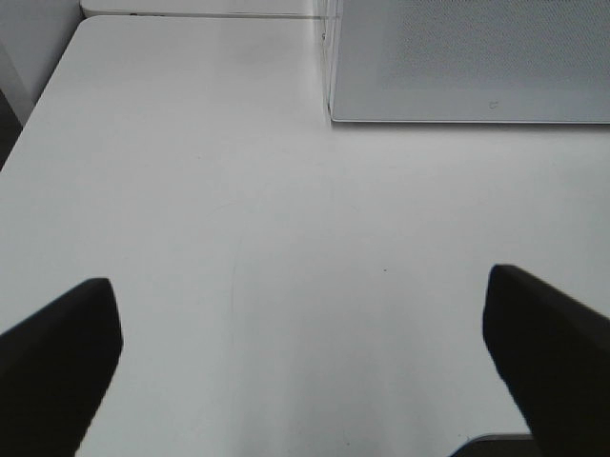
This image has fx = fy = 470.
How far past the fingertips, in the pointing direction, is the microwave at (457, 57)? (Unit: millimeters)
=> 384 millimeters.
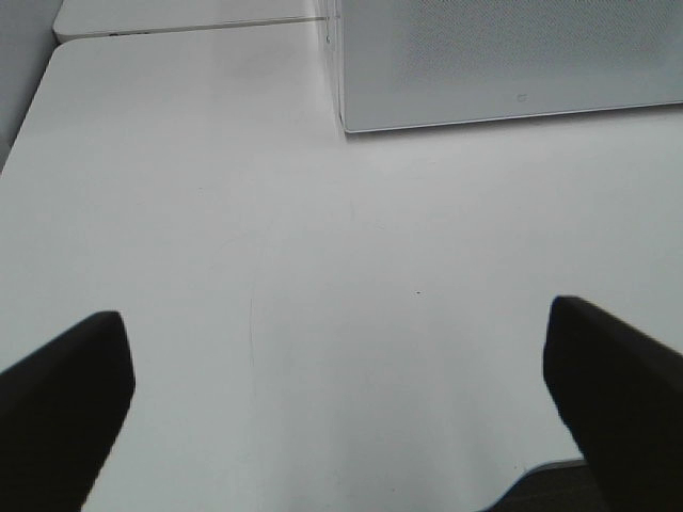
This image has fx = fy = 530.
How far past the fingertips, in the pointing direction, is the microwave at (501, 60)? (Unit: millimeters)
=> 411 millimeters.
